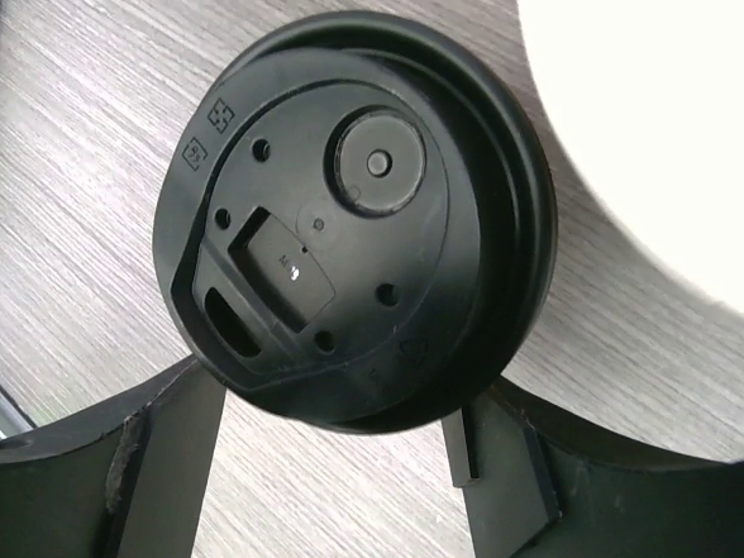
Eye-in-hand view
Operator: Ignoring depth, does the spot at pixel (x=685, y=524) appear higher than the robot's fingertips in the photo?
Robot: No
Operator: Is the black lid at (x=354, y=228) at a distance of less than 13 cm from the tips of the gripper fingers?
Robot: Yes
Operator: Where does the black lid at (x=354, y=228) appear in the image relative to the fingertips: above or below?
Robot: Above
